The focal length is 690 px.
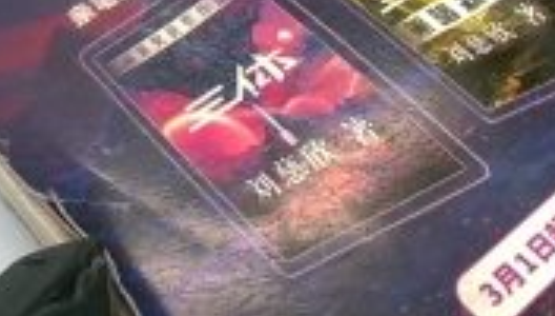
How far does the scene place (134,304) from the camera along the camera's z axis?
0.098 meters

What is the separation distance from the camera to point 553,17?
0.141 meters

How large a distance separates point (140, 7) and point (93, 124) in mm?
29

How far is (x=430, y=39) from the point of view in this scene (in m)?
0.135

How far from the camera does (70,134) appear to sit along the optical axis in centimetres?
11.5

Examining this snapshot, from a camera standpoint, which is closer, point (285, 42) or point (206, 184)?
point (206, 184)

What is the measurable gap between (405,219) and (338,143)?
1.8cm

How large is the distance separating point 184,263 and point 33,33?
0.178 feet

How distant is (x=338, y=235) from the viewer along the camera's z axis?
108 millimetres

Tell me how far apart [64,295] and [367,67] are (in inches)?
2.88

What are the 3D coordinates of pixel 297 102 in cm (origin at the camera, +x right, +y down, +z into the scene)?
(0.4, -0.9, 12.3)

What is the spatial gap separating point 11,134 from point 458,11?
88 millimetres

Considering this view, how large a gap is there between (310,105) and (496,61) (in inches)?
1.52

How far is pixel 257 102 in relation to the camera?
12.2 cm

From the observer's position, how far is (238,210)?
10.9 centimetres

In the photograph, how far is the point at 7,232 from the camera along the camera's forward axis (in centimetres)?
11.3

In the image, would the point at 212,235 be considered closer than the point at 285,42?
Yes

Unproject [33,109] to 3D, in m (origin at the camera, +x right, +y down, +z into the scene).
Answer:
(-0.041, -0.008, 0.117)

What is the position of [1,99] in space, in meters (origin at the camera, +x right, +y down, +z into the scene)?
(-0.046, -0.009, 0.118)

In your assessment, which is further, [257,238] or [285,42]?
[285,42]

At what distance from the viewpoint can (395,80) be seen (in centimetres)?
12.8
